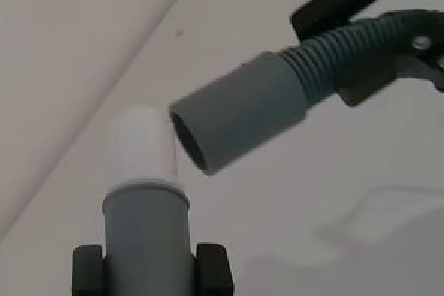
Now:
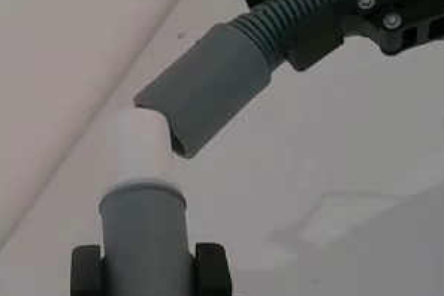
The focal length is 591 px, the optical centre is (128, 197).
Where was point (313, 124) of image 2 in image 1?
[315, 121]
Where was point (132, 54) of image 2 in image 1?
[132, 50]
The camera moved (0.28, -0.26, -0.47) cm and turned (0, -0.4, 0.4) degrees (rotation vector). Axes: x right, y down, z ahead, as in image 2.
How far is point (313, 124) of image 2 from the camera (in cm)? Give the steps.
Match in image 1: (315, 121)
Lens distortion: small
With the camera's turn undone = (315, 121) rotated by (0, 0.4, -0.4) degrees = (319, 120)
Parallax in x = 319 - 313 = 6 px, too small to triangulate
Depth by eye ≈ 38.6 cm
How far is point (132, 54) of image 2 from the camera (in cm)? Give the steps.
Match in image 1: (132, 50)
Lens distortion: small
With the camera's turn undone = (132, 50) rotated by (0, 0.4, -0.4) degrees = (135, 50)
Parallax in y = 50 - 54 = -4 px, too small to triangulate
Depth by eye ≈ 53.5 cm
